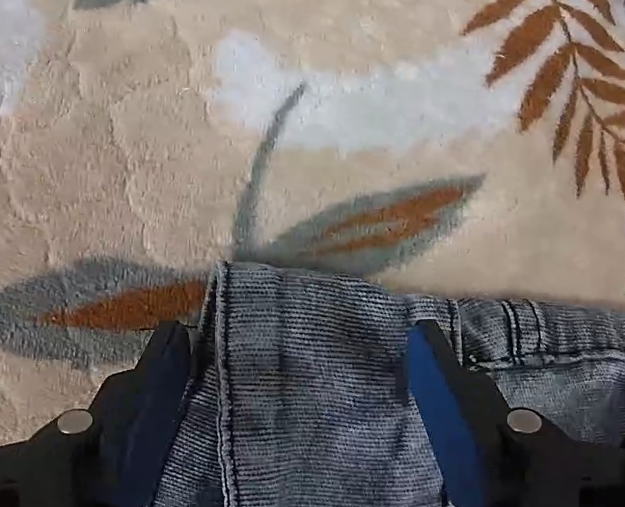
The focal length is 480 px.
What's the range from the camera to the point at [173, 303], in centimetres? Round it. Say it as you would aloud.
thirteen centimetres

Can you tell if the point at [241, 14] is more than 40 centimetres away from the camera? Yes or no?
no

Which has more distance from the camera: the point at [362, 494] or the point at [189, 21]?
the point at [189, 21]

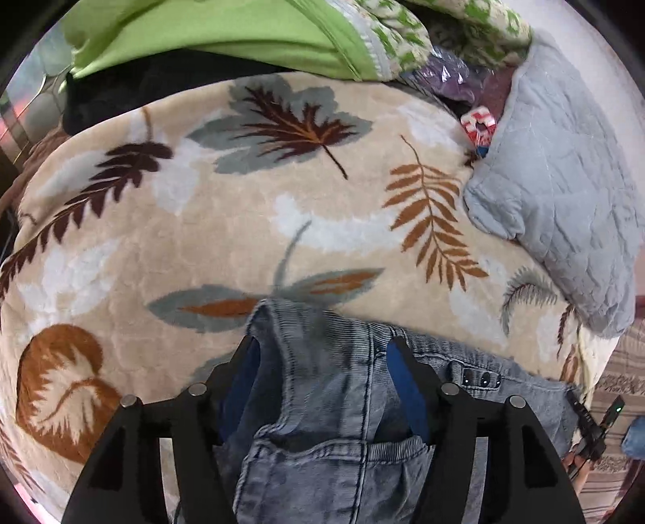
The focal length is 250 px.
What's the range from the camera to the point at [216, 86], in centimetres? Round it. Say it as you would aloud.
fourteen centimetres

Can you tell if the point at [240, 248] is more than 10 centimetres away from the camera? Yes or no?
yes

Which has more distance from the camera: the point at [380, 236] or the point at [504, 333]?
the point at [504, 333]

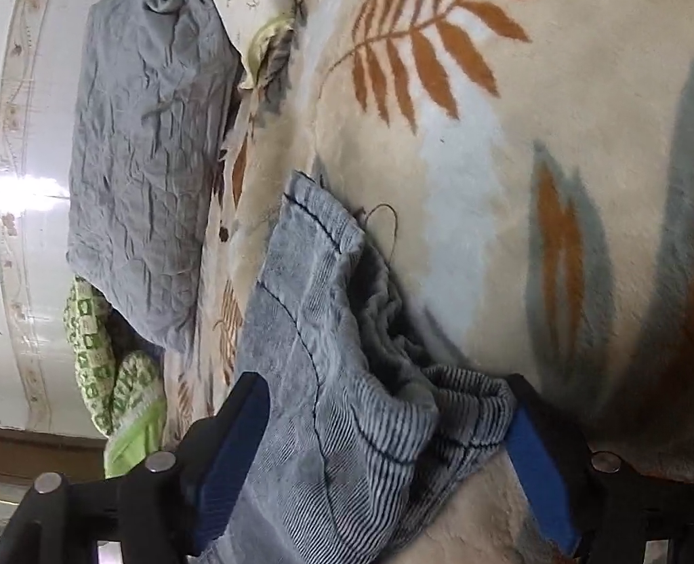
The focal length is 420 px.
What's the range from the camera to the point at [589, 131], in centimetres? Round it. Say it as you would aloud.
nine centimetres

Can you tell if the point at [579, 182] is more than 17 centimetres away from the camera? Yes or no?
no

Which has more distance from the camera: the point at [640, 47] or the point at [152, 404]?
the point at [152, 404]

